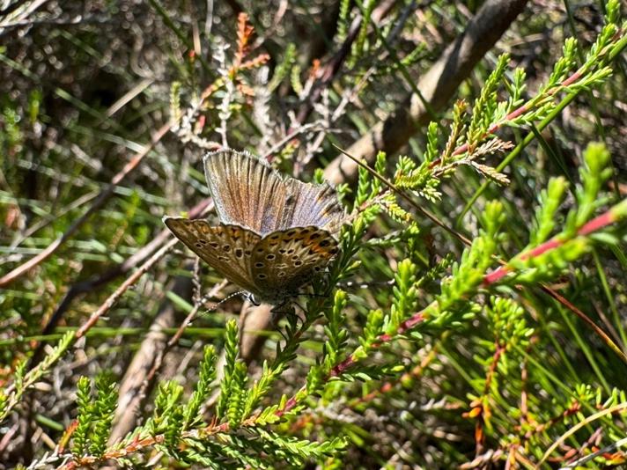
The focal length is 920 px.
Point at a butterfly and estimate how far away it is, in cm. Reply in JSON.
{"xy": [263, 227], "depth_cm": 12.6}
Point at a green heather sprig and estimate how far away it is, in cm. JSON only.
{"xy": [94, 415], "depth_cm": 10.6}
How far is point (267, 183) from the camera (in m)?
0.12
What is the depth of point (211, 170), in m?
0.12
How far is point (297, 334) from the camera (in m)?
0.11
